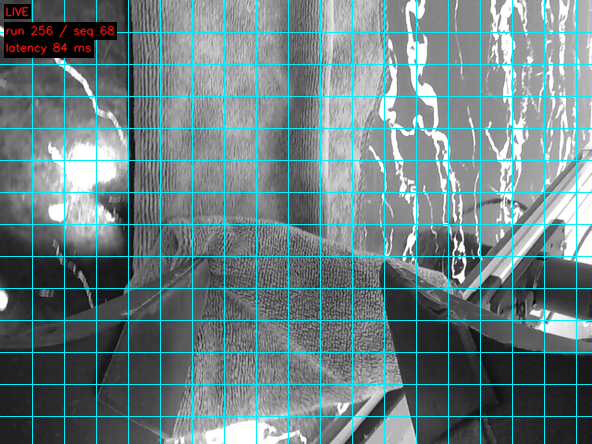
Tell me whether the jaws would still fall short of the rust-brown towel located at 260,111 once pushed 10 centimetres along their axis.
no
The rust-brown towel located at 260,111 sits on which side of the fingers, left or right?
left
